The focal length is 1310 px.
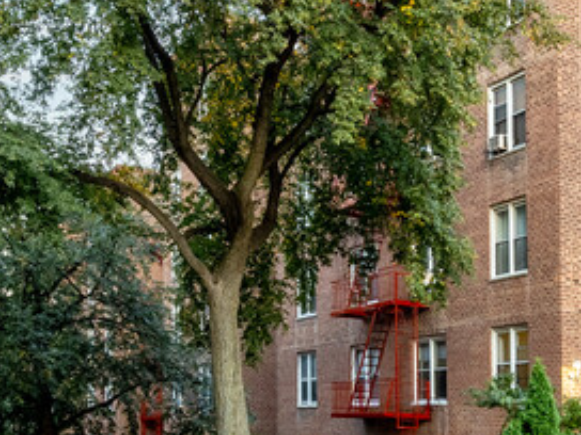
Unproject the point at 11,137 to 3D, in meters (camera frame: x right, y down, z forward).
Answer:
(-4.50, -1.32, 21.94)

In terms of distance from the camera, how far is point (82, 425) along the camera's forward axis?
41620mm

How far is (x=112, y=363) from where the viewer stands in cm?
3809

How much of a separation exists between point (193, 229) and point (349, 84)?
5730 mm

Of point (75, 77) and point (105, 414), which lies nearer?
point (75, 77)

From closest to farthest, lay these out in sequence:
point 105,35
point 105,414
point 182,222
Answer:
point 105,35 < point 182,222 < point 105,414

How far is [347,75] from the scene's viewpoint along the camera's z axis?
69.9ft

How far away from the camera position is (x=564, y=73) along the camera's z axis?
27.3 m

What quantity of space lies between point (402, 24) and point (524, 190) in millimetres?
7680

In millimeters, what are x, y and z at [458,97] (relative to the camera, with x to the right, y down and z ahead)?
(2806, -2025, 21802)

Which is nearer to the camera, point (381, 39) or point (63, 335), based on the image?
point (381, 39)

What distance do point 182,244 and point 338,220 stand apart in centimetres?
368

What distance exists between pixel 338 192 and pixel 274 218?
6.14 ft

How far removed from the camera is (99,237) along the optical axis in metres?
37.8

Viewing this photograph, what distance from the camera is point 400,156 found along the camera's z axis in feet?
77.1

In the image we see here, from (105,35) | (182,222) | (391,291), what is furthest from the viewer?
(391,291)

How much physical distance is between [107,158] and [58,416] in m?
18.5

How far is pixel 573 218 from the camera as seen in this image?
88.1ft

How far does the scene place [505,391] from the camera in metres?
20.9

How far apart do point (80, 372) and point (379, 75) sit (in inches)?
774

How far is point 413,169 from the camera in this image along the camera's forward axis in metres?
23.4

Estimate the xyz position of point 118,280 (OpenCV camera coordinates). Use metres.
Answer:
(-4.88, 1.79, 38.51)
